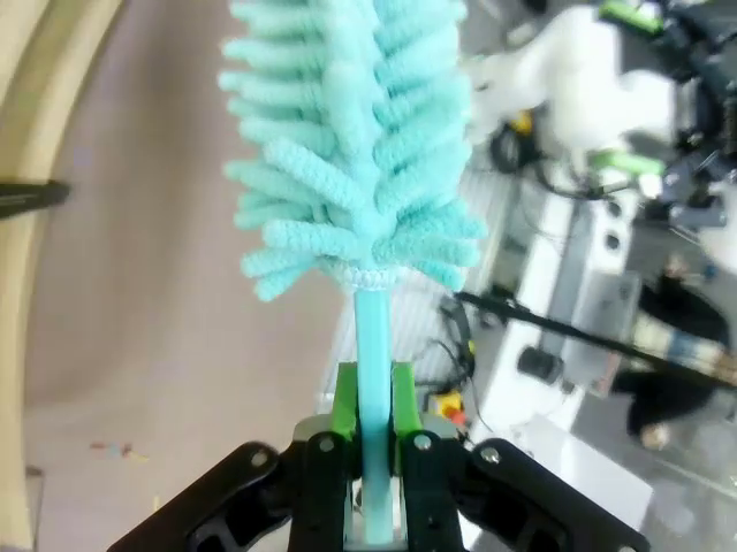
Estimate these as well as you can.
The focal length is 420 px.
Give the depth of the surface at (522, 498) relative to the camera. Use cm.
8.5cm
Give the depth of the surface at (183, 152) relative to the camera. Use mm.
468mm
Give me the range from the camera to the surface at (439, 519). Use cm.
8.6cm
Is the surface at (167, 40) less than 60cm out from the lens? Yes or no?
yes
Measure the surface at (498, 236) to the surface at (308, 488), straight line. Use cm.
103.2cm
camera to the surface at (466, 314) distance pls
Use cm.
101.1cm
